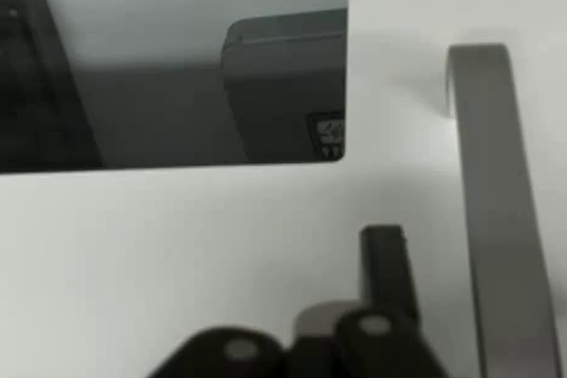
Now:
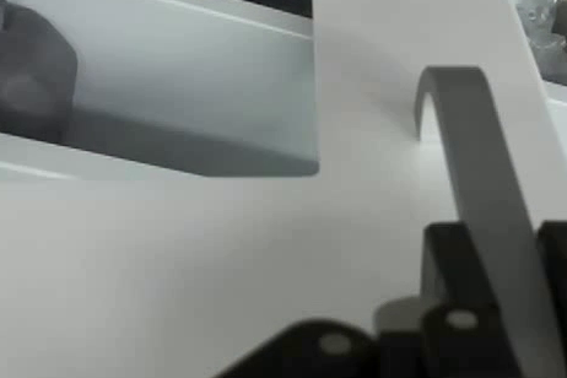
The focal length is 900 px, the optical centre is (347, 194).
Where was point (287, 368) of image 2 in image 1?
on the gripper
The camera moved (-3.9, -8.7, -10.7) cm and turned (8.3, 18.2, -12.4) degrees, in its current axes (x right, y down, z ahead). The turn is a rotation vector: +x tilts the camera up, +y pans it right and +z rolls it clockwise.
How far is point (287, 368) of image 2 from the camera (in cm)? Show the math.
In image 1: it moves with the camera, so can't triangulate
Depth by eye: about 11.4 cm
